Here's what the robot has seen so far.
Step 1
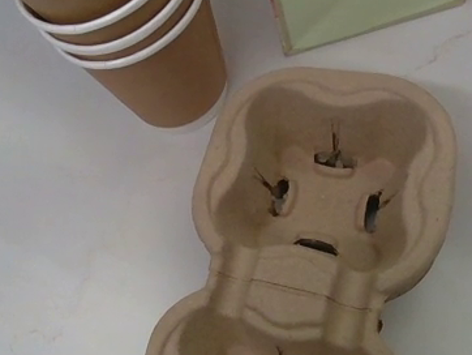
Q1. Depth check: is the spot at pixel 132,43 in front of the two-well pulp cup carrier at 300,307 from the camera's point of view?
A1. no

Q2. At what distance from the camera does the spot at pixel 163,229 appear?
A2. 30.9 cm

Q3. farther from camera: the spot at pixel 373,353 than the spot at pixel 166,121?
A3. no

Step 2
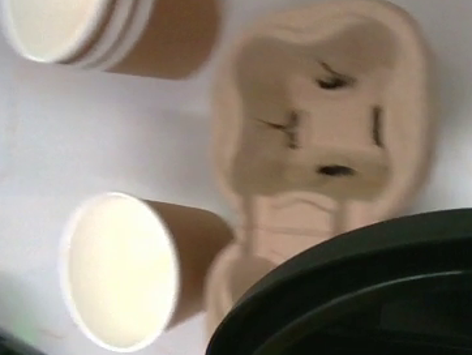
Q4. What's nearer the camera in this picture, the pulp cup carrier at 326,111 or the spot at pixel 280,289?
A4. the spot at pixel 280,289

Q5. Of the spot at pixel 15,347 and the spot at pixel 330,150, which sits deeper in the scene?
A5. the spot at pixel 15,347

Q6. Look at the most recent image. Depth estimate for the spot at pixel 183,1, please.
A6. 29.9 cm

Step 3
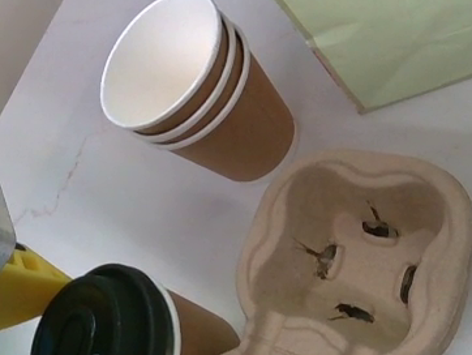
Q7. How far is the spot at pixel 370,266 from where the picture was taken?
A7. 27.6 cm

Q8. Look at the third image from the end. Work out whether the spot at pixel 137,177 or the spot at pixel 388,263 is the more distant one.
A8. the spot at pixel 137,177

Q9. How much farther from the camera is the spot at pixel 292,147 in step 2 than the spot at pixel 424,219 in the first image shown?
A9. 8.5 cm

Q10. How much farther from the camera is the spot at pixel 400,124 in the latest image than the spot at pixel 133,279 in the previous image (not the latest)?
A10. 4.6 cm

